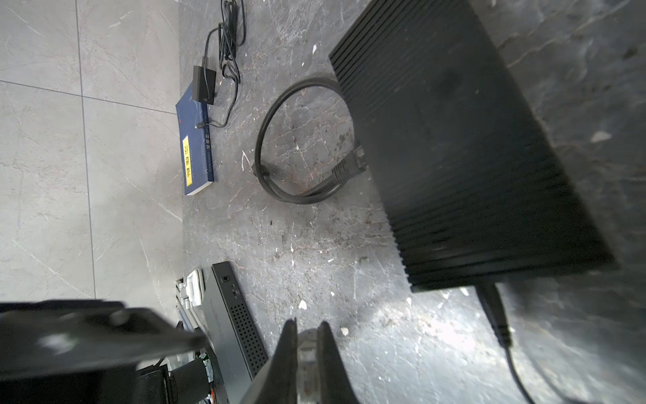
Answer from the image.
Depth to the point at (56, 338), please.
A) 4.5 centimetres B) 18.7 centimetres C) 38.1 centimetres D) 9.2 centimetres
D
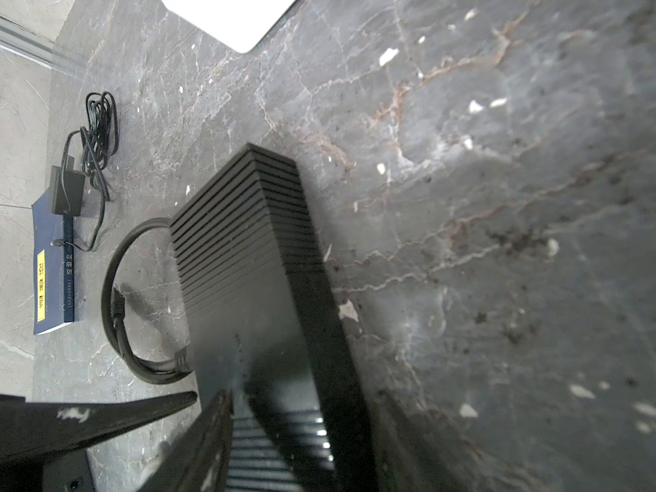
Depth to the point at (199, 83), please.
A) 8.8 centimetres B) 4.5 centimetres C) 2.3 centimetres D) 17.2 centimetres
D
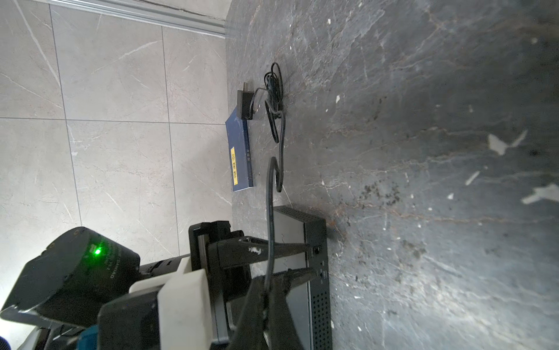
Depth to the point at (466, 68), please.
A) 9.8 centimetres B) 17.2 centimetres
A
